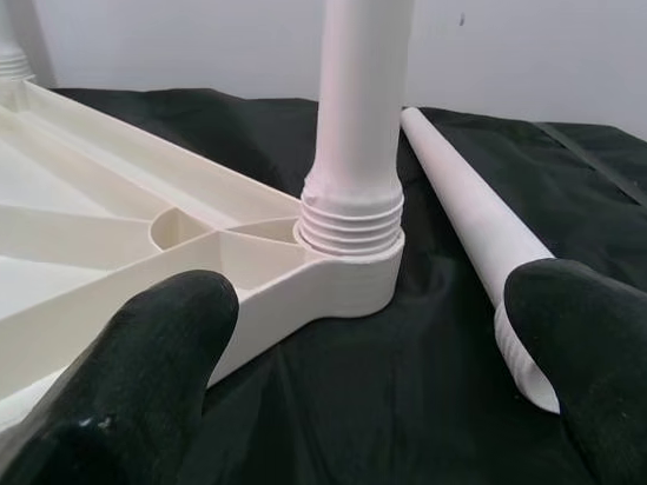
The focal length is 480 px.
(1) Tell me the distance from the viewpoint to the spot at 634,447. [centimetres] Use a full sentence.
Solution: Looking through the camera, the spot at 634,447 is about 6.3 centimetres away.
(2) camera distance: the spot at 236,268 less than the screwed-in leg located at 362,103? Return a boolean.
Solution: false
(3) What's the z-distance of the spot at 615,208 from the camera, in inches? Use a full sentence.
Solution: The distance between the lens and the spot at 615,208 is 12.9 inches.
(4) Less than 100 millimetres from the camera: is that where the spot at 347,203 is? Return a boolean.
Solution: false
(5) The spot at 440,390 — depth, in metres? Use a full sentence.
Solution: Relative to the camera, the spot at 440,390 sits at a depth of 0.179 metres.
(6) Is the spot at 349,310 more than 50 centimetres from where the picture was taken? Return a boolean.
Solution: false
